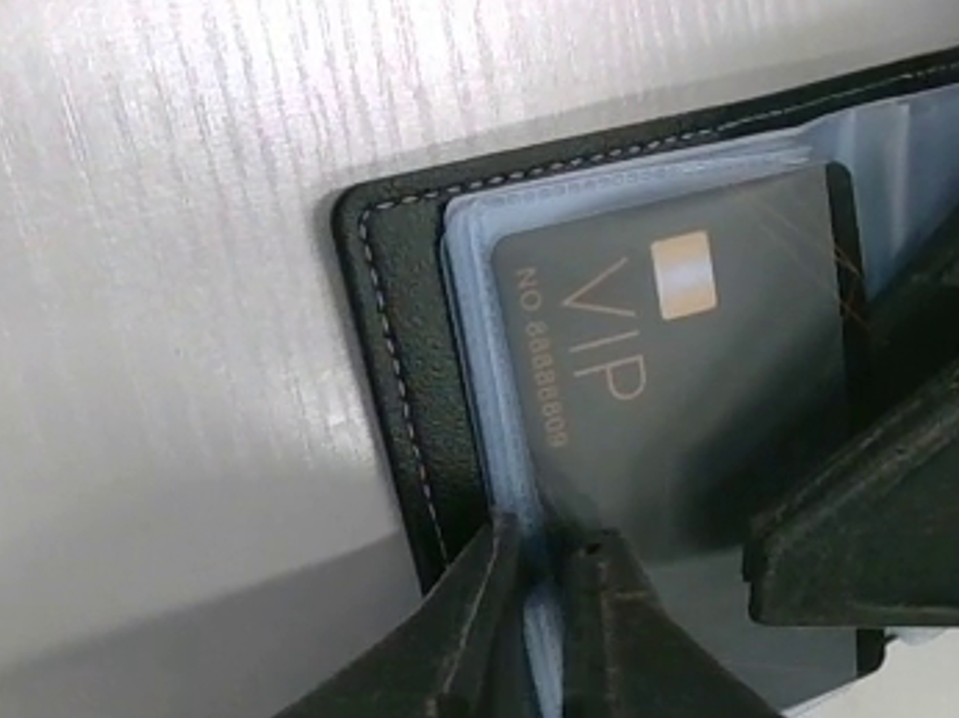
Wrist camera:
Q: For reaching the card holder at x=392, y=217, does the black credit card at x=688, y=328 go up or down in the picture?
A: up
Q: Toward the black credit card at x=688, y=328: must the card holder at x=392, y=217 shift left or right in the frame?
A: right
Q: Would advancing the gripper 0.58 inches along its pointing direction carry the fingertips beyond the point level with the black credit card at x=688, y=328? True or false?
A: false
